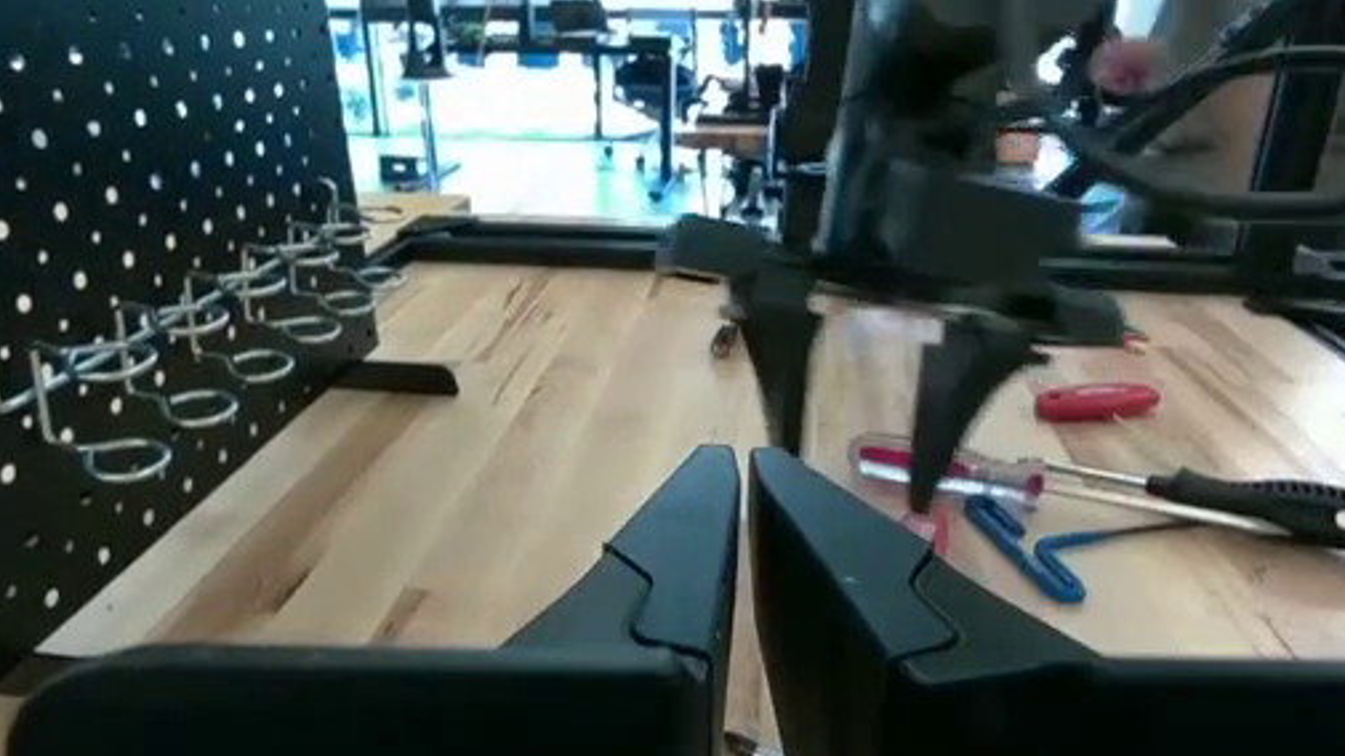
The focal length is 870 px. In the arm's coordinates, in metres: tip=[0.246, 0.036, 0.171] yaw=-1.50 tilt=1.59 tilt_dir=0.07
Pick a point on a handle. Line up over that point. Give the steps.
Handle: pixel (1333, 517)
Spot straight below the gripper: below the picture
Offset right in the picture ~ 0.297 m
Offset up in the picture ~ 0.253 m
Picture right, in the arm's axes = (cos(yaw), sin(yaw)) = (cos(-1.50), sin(-1.50)) = (0.071, -0.997)
Picture up, in the arm's axes = (-sin(yaw), cos(yaw)) = (0.997, 0.071)
Move = offset right * picture right + offset up * picture up = 0.297 * (0.071, -0.997) + 0.253 * (0.997, 0.071) = (0.273, -0.278) m
New position = tip + move = (0.246, 0.036) + (0.273, -0.278) = (0.519, -0.242) m
Distance to move = sqrt(0.273**2 + (-0.278)**2) = 0.390 m
Lined up before the move (within 0.02 m)? 0.390 >= 0.02, so no
